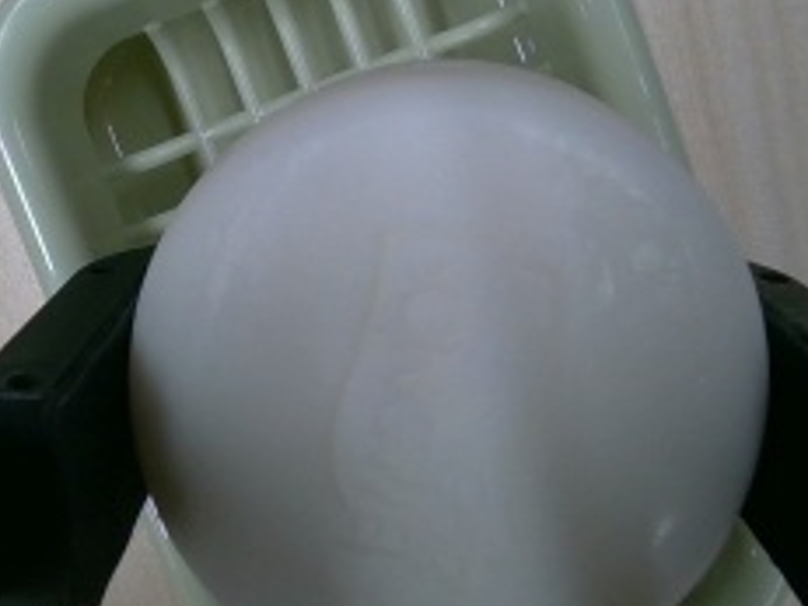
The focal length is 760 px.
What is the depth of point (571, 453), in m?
0.066
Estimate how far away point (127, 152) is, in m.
0.115
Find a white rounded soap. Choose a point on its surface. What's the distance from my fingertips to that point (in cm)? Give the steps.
Where the fingertips would meet: at (408, 296), depth ≈ 11.2 cm
White rounded soap: at (449, 348), depth ≈ 6.5 cm
Ahead = object depth − fingertip depth = 6.5 − 11.2 = -4.7 cm
Right of the fingertips ≈ 0.0 cm
Down from the fingertips ≈ 0.1 cm
Straight-line distance = √(ahead² + right² + down²) = √((-4.7)² + 0.0² + 0.1²) = 4.7 cm
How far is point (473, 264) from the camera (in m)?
0.065
